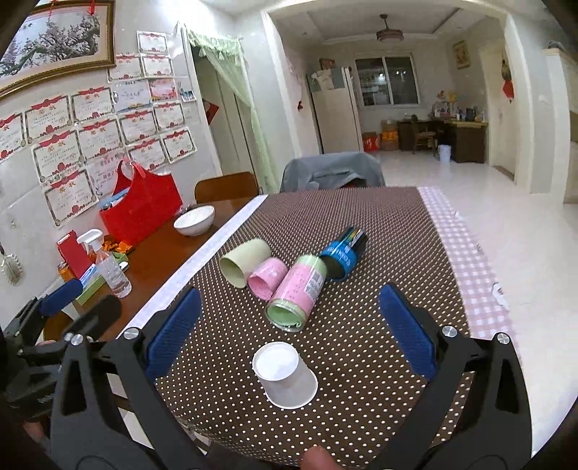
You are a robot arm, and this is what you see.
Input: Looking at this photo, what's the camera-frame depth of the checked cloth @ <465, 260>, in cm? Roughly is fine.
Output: 36 cm
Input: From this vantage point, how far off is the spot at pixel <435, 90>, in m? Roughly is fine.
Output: 3.46 m
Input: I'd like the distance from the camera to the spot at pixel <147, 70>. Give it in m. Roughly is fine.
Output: 0.96 m
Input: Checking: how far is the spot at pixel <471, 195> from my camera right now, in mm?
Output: 1939 mm
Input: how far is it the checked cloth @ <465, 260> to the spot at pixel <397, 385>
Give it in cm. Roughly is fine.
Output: 31 cm
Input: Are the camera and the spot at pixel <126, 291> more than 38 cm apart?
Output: yes
